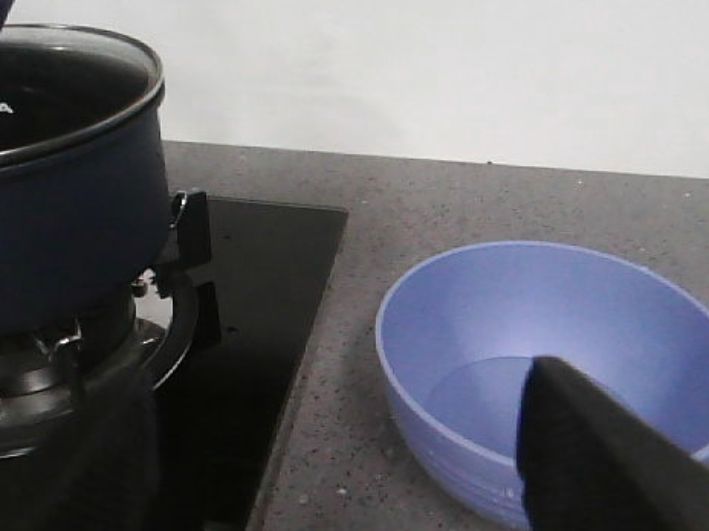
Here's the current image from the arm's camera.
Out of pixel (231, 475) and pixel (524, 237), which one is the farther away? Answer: Pixel (524, 237).
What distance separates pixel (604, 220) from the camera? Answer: 54.0 cm.
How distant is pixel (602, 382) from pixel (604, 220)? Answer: 19.0 cm.
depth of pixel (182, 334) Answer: 41.4 cm.
